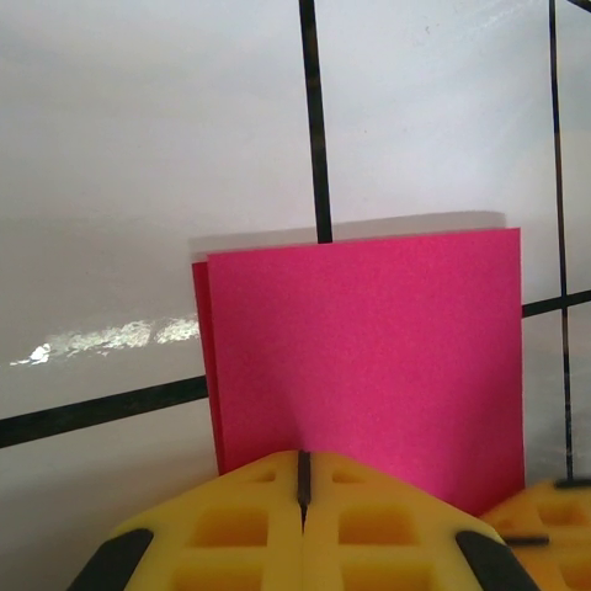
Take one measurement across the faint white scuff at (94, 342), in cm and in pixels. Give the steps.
Actual size ≈ 2.6 cm
Opposite edges: (29, 354), (197, 325)
Apparent size = √((197 - 29)² + (354 - 325)²) = 170 px
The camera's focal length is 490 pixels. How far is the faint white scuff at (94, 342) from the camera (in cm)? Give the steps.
Depth = focal length × actual size / apparent size = 490 × 2.6 / 170 = 7.5 cm
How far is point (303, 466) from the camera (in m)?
0.083
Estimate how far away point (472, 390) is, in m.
0.128
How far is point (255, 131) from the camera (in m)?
0.090
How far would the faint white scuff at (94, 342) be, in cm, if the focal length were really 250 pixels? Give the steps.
Depth = focal length × actual size / apparent size = 250 × 2.6 / 170 = 3.8 cm
